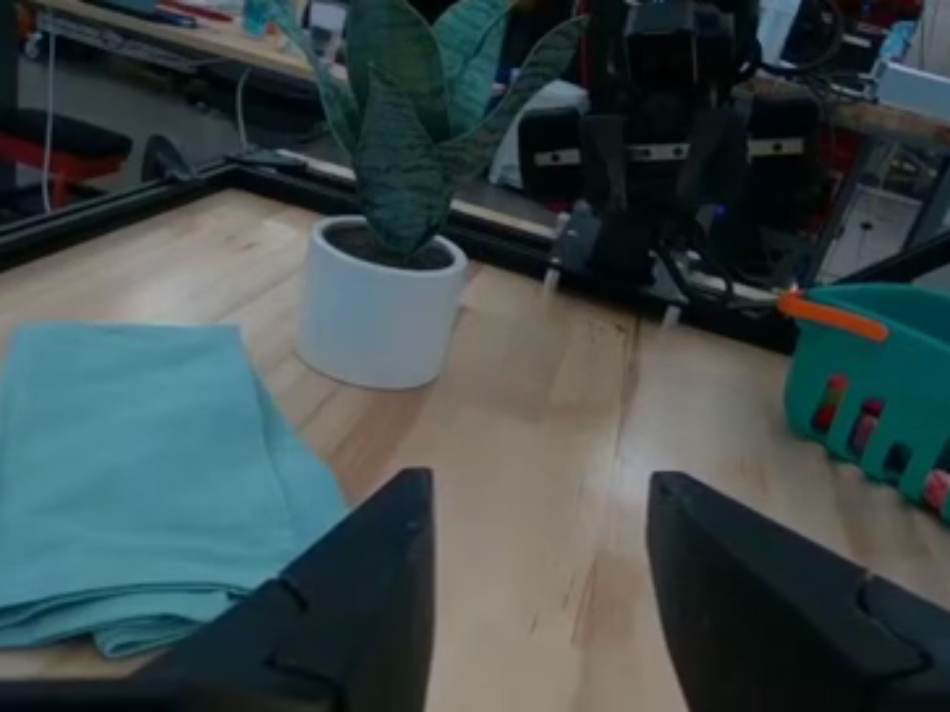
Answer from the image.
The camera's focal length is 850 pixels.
EE-frame delta to the potted plant ... left 4 cm, then up 3 cm, then forward 35 cm
finger-to-light blue cloth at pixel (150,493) gap ... 27 cm
the white pot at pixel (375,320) left-right relation to gripper ... left
the white pot forward offset from the jaw tips along the gripper's axis ... 36 cm
